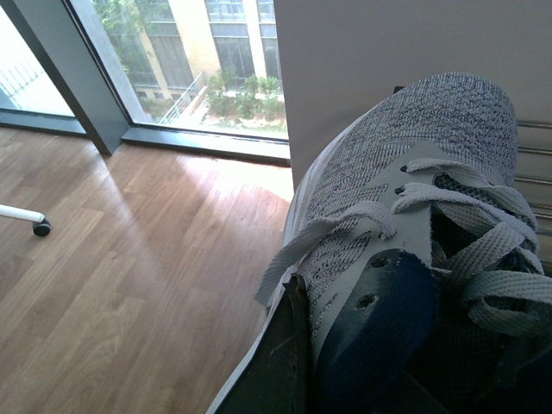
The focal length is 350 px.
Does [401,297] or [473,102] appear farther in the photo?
[473,102]

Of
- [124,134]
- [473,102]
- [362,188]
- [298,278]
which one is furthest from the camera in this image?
[124,134]

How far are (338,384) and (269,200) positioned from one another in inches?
43.45

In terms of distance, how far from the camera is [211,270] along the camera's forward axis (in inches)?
39.42

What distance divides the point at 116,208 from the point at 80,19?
67.8cm

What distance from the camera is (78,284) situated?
1023 millimetres

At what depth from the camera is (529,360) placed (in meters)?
0.080

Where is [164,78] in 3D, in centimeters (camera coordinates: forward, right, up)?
(131.1, -42.6, 51.2)

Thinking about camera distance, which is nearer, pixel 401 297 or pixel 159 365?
pixel 401 297

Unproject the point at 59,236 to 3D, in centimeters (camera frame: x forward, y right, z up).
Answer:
(115.8, -73.5, -8.5)

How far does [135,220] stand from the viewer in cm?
116.8

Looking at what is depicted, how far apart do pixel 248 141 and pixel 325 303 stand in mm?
1321

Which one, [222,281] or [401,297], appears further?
[222,281]

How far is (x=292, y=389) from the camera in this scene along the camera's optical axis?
62 mm

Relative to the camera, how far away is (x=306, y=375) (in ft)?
0.222

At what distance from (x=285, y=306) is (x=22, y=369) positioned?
108.9 cm

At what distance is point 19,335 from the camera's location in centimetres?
93.0

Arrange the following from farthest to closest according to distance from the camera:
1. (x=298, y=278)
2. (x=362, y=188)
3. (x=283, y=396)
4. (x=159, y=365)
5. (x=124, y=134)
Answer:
(x=124, y=134), (x=159, y=365), (x=362, y=188), (x=298, y=278), (x=283, y=396)

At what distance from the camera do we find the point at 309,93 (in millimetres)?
588

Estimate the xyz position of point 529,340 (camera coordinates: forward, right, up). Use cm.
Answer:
(8.3, 6.2, -3.1)

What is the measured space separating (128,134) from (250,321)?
1.042 metres

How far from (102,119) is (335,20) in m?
1.223

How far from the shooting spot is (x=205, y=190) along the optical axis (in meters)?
1.230
